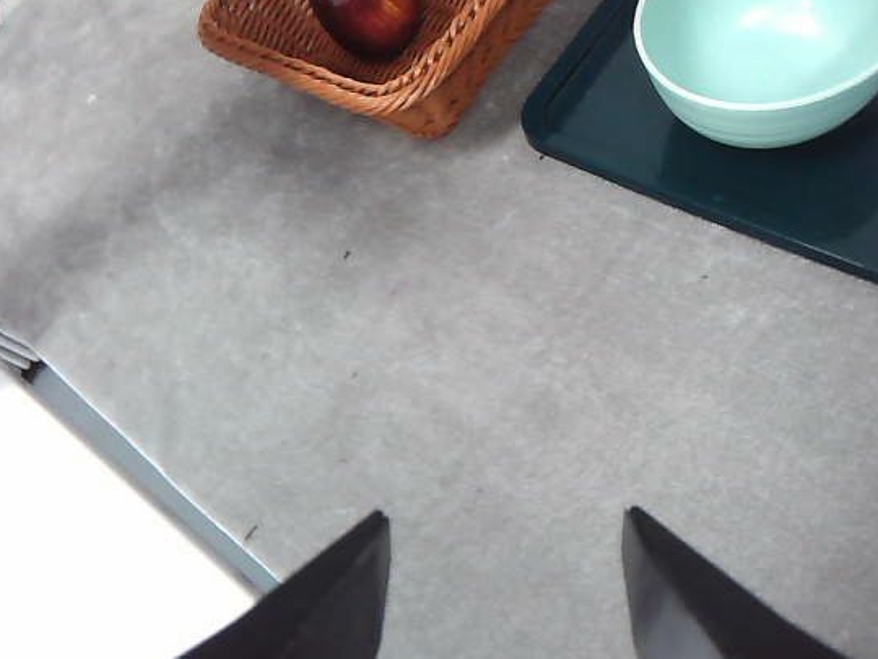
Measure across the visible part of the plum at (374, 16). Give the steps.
Real size ≈ 6.2 cm
Edge pixels: (317, 16), (421, 16)
Apparent size = 421 - 317 = 104 px
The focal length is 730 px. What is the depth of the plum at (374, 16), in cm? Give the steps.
Depth = focal length * real size / apparent size = 730 * 6.2 / 104 = 43.5 cm
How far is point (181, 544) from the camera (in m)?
0.366
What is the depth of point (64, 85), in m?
0.577
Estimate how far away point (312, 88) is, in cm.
39.2
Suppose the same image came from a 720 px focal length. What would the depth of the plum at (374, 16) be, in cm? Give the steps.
Depth = focal length * real size / apparent size = 720 * 6.2 / 104 = 42.9 cm
